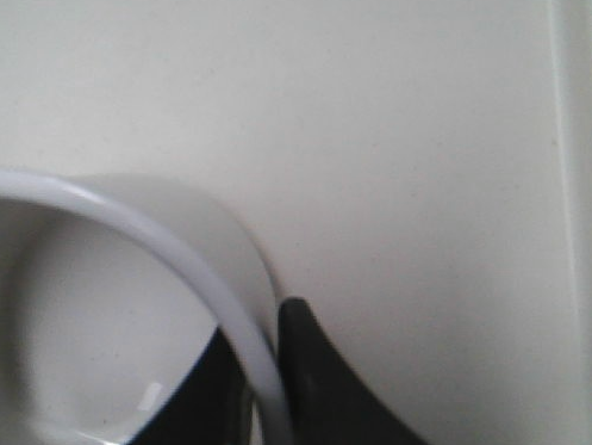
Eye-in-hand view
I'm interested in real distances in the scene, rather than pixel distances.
The distance of the spot at pixel x=80, y=372 from the spot at pixel x=527, y=113 is about 16.4 cm.
Ranking the spot at pixel x=515, y=253 and the spot at pixel x=57, y=339 by depth, the farther comes out as the spot at pixel x=515, y=253.
The distance between the lens and the spot at pixel x=527, y=113 is 20.1 cm.
From the spot at pixel x=553, y=239 to the spot at pixel x=515, y=253 it is 1.4 cm.
